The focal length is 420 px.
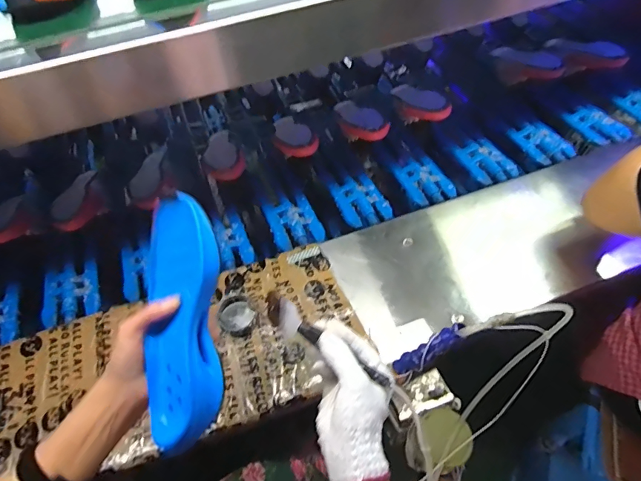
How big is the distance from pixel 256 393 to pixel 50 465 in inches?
10.05

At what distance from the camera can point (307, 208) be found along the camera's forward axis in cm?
82.7

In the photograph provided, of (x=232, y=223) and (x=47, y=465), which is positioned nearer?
(x=47, y=465)

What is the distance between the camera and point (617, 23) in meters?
1.208

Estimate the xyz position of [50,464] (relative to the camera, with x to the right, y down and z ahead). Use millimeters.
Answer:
(-257, 213, 387)

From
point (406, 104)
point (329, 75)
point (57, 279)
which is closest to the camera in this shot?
point (57, 279)

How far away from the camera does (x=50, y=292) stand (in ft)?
2.347

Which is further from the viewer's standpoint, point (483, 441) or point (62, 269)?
point (483, 441)

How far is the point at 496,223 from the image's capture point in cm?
74.4

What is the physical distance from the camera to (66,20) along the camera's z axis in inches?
18.48

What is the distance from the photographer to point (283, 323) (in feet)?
1.555

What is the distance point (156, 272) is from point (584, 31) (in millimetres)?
1410

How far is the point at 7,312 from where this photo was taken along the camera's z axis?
69.3 centimetres

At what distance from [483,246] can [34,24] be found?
2.364 ft

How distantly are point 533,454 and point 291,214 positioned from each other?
2.591 feet

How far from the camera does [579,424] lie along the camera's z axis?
0.840 meters

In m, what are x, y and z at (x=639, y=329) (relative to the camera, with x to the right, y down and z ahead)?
(0.519, 0.144, 0.704)

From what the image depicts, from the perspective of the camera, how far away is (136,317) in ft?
1.307

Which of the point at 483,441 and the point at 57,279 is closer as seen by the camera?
the point at 57,279

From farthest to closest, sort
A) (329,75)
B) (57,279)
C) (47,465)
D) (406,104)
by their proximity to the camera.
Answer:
(329,75) > (406,104) > (57,279) > (47,465)

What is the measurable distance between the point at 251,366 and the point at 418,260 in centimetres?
31.8

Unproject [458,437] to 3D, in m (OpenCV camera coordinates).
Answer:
(0.182, 0.262, 0.564)

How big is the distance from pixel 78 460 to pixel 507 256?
0.675 m
